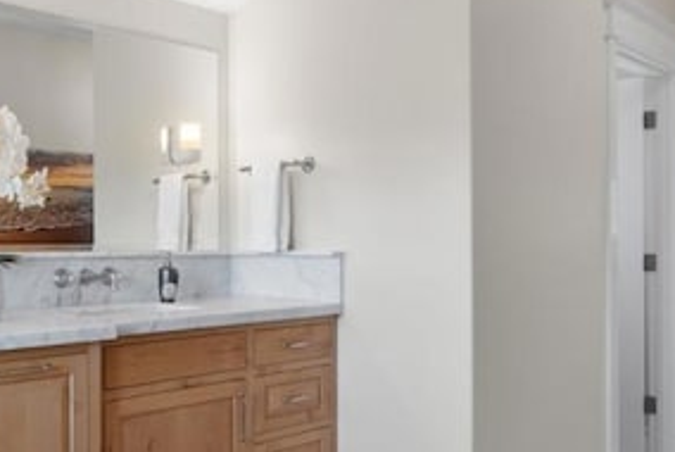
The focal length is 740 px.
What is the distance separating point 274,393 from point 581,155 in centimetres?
151

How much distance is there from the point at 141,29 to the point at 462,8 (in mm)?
1237

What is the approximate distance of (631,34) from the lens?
3.45 meters

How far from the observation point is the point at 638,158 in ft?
13.2

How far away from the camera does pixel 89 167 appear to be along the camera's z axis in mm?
2687

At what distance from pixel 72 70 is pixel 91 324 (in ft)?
3.64

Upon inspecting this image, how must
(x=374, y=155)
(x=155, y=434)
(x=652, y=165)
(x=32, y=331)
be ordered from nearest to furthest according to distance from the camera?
(x=32, y=331), (x=155, y=434), (x=374, y=155), (x=652, y=165)

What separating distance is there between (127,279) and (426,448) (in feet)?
4.07

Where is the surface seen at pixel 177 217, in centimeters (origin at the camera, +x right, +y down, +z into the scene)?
(-67, -4, 299)

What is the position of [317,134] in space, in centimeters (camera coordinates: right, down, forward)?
(-9, -36, 289)

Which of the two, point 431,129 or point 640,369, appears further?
point 640,369

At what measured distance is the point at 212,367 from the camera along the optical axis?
2.38 meters

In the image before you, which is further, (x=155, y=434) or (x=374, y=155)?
(x=374, y=155)

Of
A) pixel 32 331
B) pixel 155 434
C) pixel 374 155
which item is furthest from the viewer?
pixel 374 155

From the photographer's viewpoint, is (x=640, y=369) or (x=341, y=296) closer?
(x=341, y=296)

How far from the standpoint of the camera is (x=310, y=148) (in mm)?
2906

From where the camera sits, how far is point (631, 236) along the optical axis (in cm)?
406

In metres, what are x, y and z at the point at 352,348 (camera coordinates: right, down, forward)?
(0.04, 0.45, 2.80)

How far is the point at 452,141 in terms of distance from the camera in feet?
8.19

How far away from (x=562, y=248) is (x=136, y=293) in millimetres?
1622

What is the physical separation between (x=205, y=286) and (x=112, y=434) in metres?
1.04

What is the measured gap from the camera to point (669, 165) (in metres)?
3.92

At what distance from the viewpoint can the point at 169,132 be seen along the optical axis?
301 centimetres
